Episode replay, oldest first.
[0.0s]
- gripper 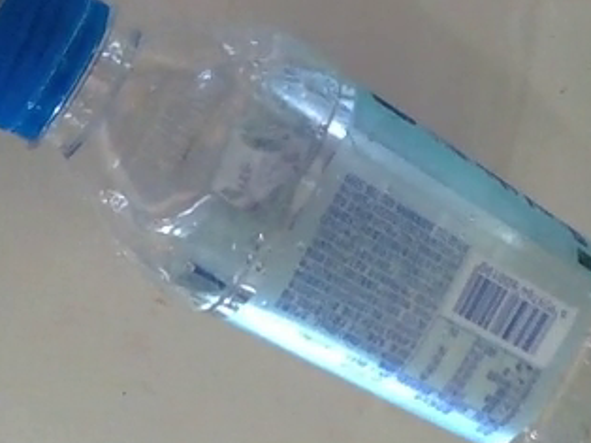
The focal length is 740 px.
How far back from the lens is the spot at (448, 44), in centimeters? 20.7 cm
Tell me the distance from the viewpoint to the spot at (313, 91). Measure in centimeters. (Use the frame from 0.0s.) 14.8 cm
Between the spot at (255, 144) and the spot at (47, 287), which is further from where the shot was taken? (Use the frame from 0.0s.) the spot at (47, 287)
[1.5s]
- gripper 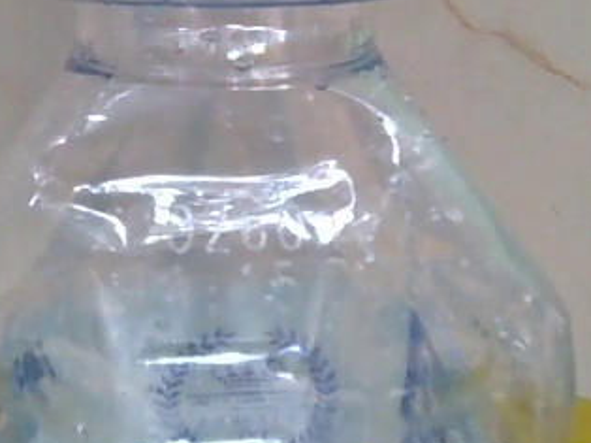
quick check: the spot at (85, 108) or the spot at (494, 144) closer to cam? the spot at (85, 108)
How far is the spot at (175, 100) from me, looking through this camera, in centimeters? 11.8 cm
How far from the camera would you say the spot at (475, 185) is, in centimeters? 16.4 cm
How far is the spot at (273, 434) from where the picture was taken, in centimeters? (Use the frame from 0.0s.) 21.5 cm
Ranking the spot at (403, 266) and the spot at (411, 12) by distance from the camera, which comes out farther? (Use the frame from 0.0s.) the spot at (411, 12)
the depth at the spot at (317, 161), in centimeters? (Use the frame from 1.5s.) 12.5 cm
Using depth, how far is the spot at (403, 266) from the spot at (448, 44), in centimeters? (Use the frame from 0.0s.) 8.3 cm
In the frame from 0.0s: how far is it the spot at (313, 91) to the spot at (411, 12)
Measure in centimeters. 6.6 cm
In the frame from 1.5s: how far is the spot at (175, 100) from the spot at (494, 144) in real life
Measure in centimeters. 7.6 cm
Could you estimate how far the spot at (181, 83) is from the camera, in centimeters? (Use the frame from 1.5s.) 11.7 cm
